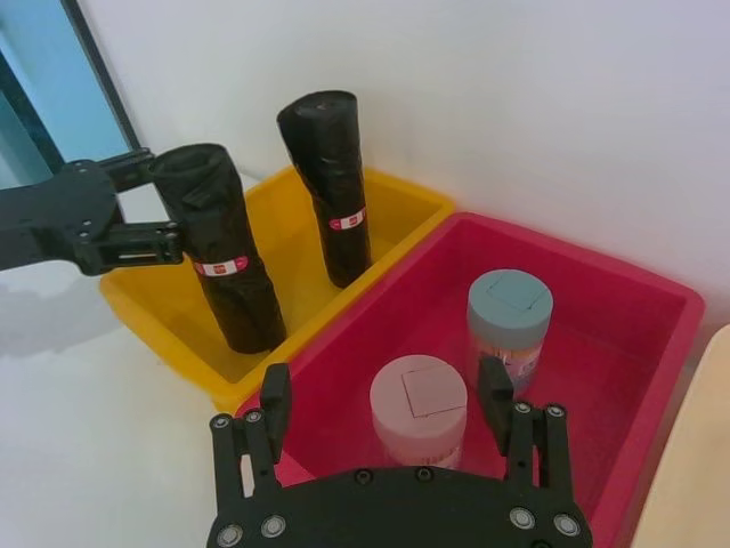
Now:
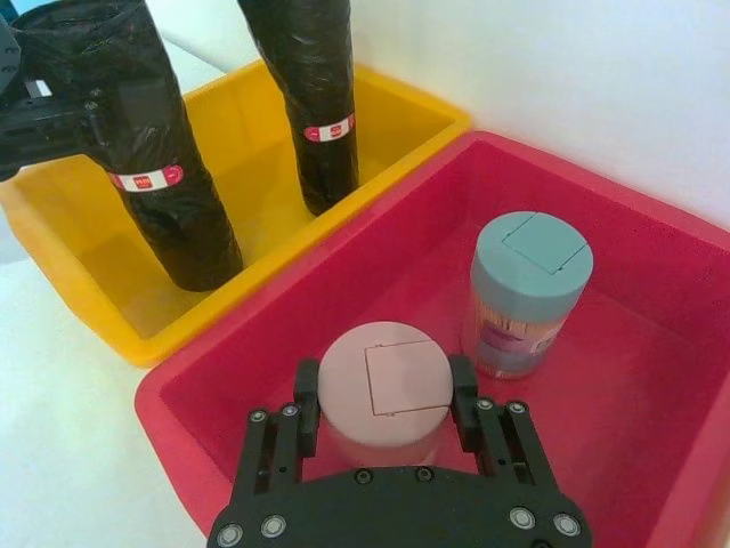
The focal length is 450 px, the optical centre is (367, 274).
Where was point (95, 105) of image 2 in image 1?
[192, 219]
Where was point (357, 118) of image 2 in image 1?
[367, 209]
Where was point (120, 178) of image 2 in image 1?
[203, 267]
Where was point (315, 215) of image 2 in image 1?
[341, 287]
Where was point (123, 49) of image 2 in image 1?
[215, 182]
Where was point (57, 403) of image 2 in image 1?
[147, 451]
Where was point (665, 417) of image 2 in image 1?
[629, 417]
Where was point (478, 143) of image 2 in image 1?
[462, 221]
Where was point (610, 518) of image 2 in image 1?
[594, 496]
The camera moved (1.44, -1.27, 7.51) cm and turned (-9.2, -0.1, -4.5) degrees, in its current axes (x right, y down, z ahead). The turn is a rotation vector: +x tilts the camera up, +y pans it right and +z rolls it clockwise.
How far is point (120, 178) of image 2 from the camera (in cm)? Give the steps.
Match in image 1: (203, 267)
Lens distortion: small
Without the rotation = (203, 267) rotated by (9.2, 0.1, 4.5) degrees = (205, 181)
Shift in x = 205 − 120 = 85 px
Pixels from centre = 205 − 367 = -162 px
Depth = (focal length × move right − pixels from centre × move ahead) / shift = (450 × 1.44 − (-162) × 7.51) / 85 = (648 − (-1216.62)) / 85 = 1864.62 / 85 = 21.9 cm
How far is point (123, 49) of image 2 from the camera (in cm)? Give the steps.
Match in image 1: (215, 182)
Lens distortion: small
Without the rotation = (215, 182) rotated by (9.2, 0.1, 4.5) degrees = (219, 91)
Shift in x = 219 − 123 = 96 px
Pixels from centre = 219 − 367 = -148 px
Depth = (focal length × move right − pixels from centre × move ahead) / shift = (450 × 1.44 − (-148) × 7.51) / 96 = (648 − (-1111.48)) / 96 = 1759.48 / 96 = 18.3 cm
